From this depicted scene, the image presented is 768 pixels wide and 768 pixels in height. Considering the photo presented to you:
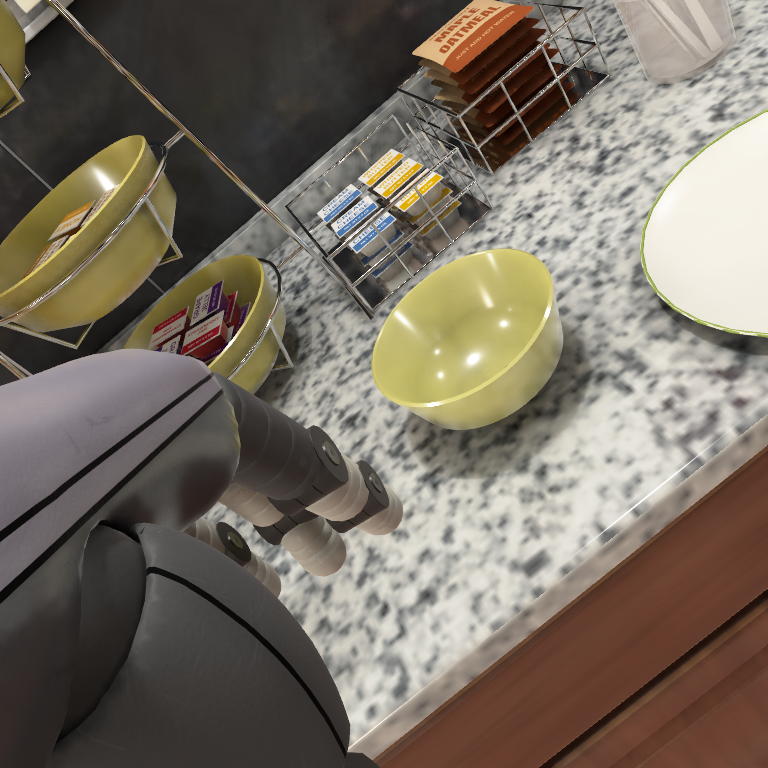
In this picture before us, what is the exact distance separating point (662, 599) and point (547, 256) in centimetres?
28.0

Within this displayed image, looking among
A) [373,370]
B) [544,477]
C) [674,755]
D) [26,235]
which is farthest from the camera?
[26,235]

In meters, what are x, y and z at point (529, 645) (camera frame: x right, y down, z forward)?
(0.096, 0.172, 0.471)

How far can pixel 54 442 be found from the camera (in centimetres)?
7.6

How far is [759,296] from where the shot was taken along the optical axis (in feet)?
1.448

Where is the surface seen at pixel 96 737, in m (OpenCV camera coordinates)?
(-0.027, 0.033, 0.068)

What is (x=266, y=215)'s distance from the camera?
0.885 meters

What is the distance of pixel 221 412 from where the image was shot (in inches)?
4.58

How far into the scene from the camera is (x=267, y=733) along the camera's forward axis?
75 millimetres

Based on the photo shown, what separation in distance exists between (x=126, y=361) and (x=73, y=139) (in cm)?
79.0

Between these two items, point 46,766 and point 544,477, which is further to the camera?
point 544,477

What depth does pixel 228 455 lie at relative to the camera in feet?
0.364

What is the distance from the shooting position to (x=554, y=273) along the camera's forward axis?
578 millimetres

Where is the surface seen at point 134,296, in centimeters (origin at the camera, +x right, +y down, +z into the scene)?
(-31.3, -11.0, 89.7)

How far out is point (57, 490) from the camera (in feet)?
0.232

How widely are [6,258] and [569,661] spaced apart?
59.9 cm

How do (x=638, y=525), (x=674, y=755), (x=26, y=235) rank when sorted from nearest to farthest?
(x=638, y=525)
(x=674, y=755)
(x=26, y=235)

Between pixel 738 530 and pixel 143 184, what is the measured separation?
51.4 centimetres

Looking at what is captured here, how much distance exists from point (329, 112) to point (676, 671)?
0.701 metres

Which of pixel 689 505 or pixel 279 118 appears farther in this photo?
pixel 279 118

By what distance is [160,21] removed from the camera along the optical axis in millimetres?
761

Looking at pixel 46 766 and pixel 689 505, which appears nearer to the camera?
pixel 46 766

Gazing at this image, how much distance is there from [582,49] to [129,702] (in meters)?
0.849
